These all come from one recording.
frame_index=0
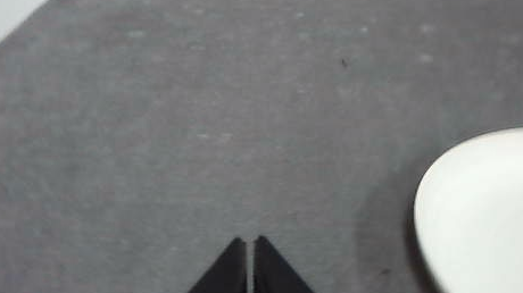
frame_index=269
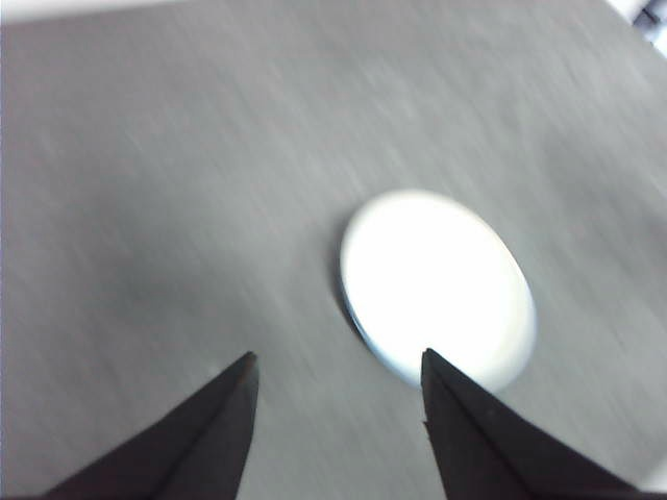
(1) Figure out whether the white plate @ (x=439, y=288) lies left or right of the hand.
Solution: Right
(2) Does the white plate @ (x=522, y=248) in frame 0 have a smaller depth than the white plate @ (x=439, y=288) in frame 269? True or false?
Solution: True
